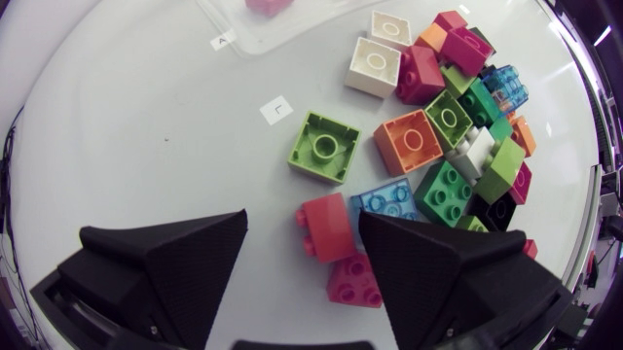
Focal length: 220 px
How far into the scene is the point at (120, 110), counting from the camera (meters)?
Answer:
0.15
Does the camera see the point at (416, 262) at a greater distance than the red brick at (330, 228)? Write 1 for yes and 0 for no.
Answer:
0
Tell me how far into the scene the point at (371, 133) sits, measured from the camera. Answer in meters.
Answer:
0.14
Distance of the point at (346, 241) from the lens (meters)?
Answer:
0.10
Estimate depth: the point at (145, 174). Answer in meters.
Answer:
0.14
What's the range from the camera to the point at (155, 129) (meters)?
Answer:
0.14
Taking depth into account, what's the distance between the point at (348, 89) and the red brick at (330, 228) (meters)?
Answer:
0.10
